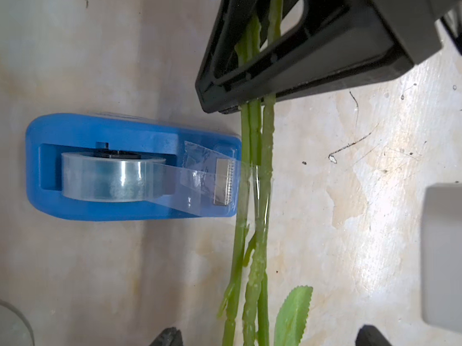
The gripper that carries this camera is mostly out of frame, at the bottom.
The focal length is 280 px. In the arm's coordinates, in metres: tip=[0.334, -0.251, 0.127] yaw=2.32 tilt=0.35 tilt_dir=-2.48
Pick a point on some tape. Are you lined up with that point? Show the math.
Tape: pixel (102, 177)
Spot straight below the gripper: (261, 237)
Offset right in the picture ≈ -0.080 m
Offset up in the picture ≈ 0.049 m
Picture right, in the arm's axes = (cos(yaw), sin(yaw)) = (cos(2.32), sin(2.32)) = (-0.681, 0.732)
Picture up, in the arm's axes = (-sin(yaw), cos(yaw)) = (-0.732, -0.681)
Move = offset right × picture right + offset up × picture up = -0.080 × (-0.681, 0.732) + 0.049 × (-0.732, -0.681) = (0.019, -0.092) m
Goal = tip + move = (0.334, -0.251) + (0.019, -0.092) = (0.353, -0.343) m
Length of the move = √(0.019² + (-0.092)²) = 0.094 m
Lined up (within 0.02 m)? 0.094 ≥ 0.02, so no
